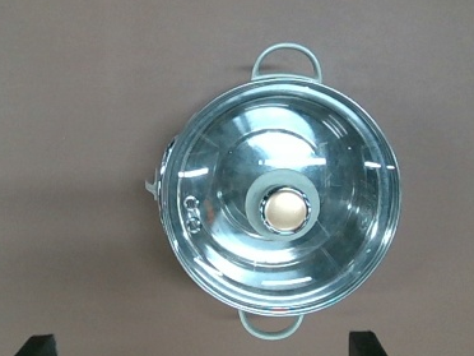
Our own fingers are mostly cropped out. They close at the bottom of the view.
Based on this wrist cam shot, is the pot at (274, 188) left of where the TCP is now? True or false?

false

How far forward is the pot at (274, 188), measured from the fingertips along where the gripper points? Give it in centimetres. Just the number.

28.6

